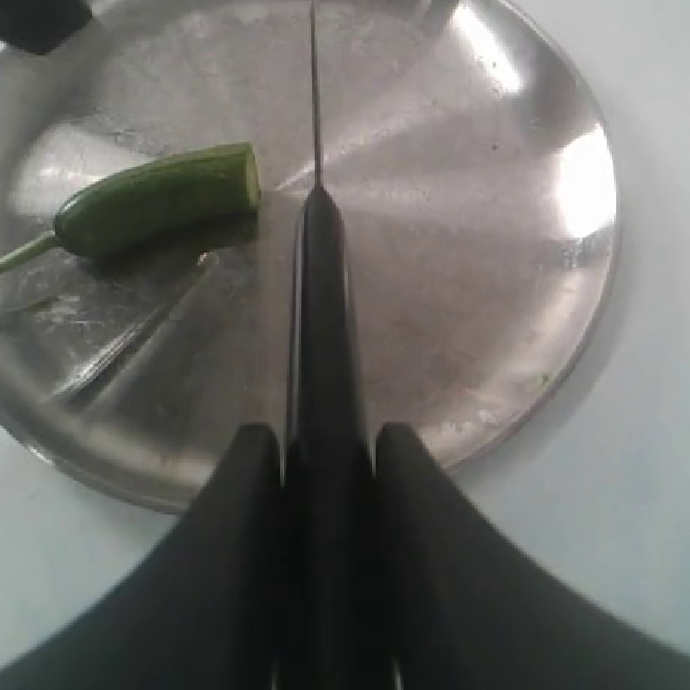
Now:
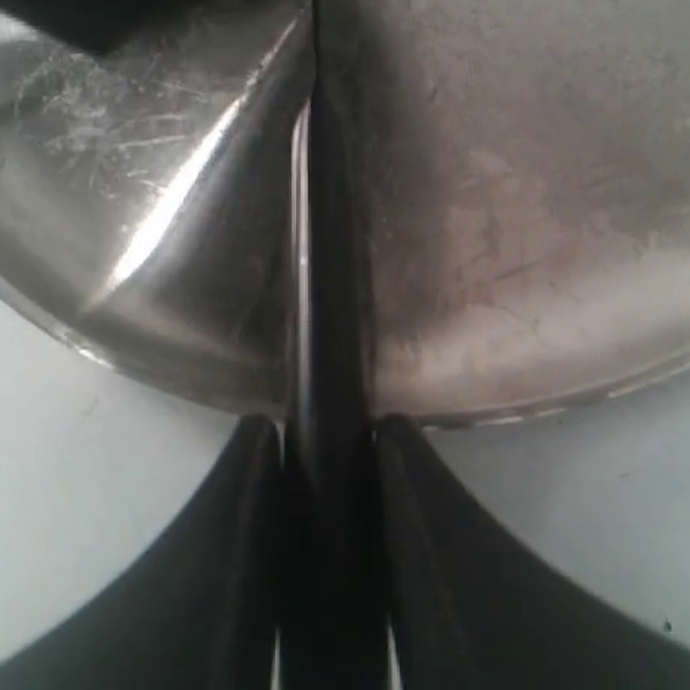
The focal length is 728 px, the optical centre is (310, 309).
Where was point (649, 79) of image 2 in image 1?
[412, 324]
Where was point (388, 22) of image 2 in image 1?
[266, 267]
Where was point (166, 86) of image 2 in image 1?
[121, 287]
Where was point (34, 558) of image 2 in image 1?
out of view
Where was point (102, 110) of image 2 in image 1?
[77, 297]
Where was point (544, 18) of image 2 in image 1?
[358, 279]
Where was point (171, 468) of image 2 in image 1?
[81, 537]
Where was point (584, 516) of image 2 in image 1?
hidden
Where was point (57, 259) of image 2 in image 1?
[30, 391]
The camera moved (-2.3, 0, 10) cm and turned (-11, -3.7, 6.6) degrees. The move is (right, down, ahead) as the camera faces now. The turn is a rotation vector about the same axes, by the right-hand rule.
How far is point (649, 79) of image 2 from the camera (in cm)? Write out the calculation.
Match in image 1: (412, 324)
Lens distortion: small
Without the rotation = (412, 324) rotated by (11, 3.7, -6.6) degrees = (455, 168)
Parallax in x = 455 - 649 = -194 px
Pixels from centre = 455 - 310 = 145 px
Depth = (focal length · move right - pixels from centre · move ahead) / parallax = (728 · (-2.3) - 145 · 10) / (-194) = (-1674.4 - 1450) / (-194) = -3124.4 / (-194) = 16.1 cm
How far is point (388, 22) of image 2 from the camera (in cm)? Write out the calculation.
Match in image 1: (266, 267)
Lens distortion: small
Without the rotation = (266, 267) rotated by (11, 3.7, -6.6) degrees = (300, 127)
Parallax in y = 127 - 22 = 105 px
Pixels from centre = 127 - 309 = -182 px
Depth = (focal length · move down - pixels from centre · move ahead) / parallax = (728 · 0 - (-182) · 10) / 105 = (0 - (-1820)) / 105 = 1820 / 105 = 17.3 cm
